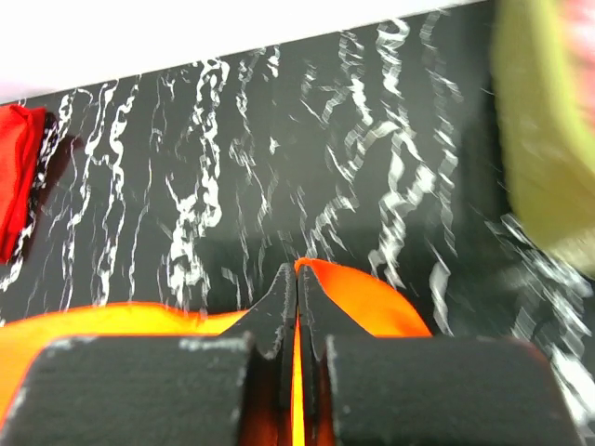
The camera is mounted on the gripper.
[request] Is pixel 552,208 more in the foreground than pixel 396,132?
[reply] Yep
[request] Is pixel 468,295 more in the foreground than pixel 277,148?
[reply] Yep
[request] Is pixel 248,367 more in the foreground than pixel 337,46?
[reply] Yep
[request] Can you tell how far pixel 176,272 is from the camera, in cm?
[reply] 38.4
[request] What is the true 3D distance from pixel 176,272 to pixel 468,295, in cm?
[reply] 28.2
[request] Between pixel 248,367 and pixel 552,208, what's the distance, in cm?
[reply] 23.3
